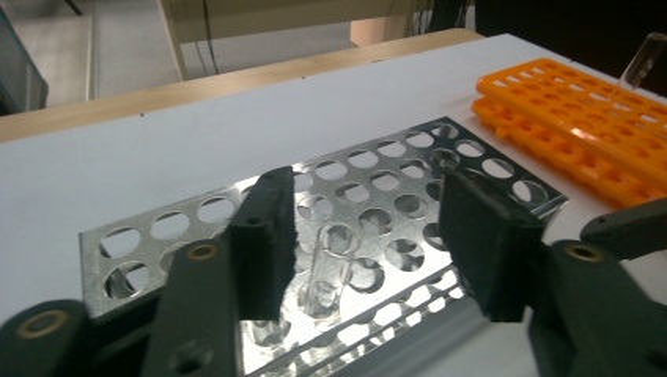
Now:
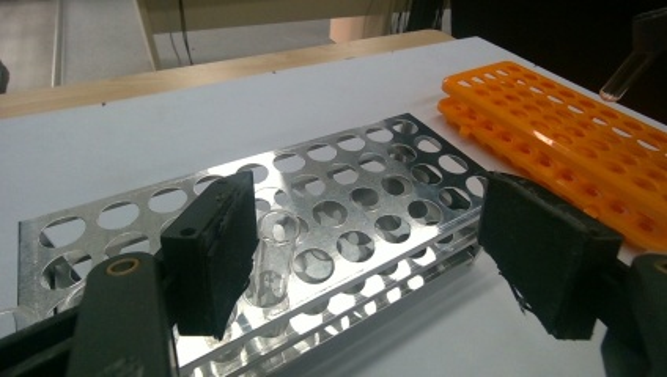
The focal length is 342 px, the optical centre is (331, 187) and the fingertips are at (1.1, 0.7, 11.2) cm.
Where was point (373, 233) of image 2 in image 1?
[422, 241]
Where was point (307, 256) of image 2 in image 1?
[354, 265]
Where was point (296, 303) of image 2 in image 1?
[348, 315]
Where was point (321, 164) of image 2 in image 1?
[363, 170]
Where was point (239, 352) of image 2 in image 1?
[291, 364]
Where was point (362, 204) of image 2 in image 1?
[406, 211]
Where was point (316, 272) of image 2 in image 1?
[362, 281]
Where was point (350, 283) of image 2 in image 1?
[400, 294]
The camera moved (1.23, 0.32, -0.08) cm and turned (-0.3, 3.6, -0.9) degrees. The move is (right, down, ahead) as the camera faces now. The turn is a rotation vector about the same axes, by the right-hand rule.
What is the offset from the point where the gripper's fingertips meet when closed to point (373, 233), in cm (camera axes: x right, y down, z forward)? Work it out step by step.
Match in image 1: (422, 241)
Lens distortion: small
Corrected for the turn = (422, 241) rotated by (0.3, -3.6, 0.9) degrees = (398, 240)
Disparity in x = 398 − 373 = 25 px
Pixels from centre = 398 − 331 = 67 px
Depth = (focal length × move right − pixels from centre × move ahead) / disparity = (342 × 1.23 − 67 × (-0.08)) / 25 = (420.66 − (-5.36)) / 25 = 426.02 / 25 = 17.0 cm
Right of the camera = (x − centre x) × depth / focal length = (373 − 331) × 17.0 / 342 = 2.1 cm
Down from the camera = (y − centre y) × depth / focal length = (233 − 187) × 17.0 / 342 = 2.3 cm
Offset = (right, down, depth) − fingertips = (2.1, 2.3, 17.0) − (1.1, 0.7, 11.2) = (1.0, 1.6, 5.8) cm
Between the fingers? no
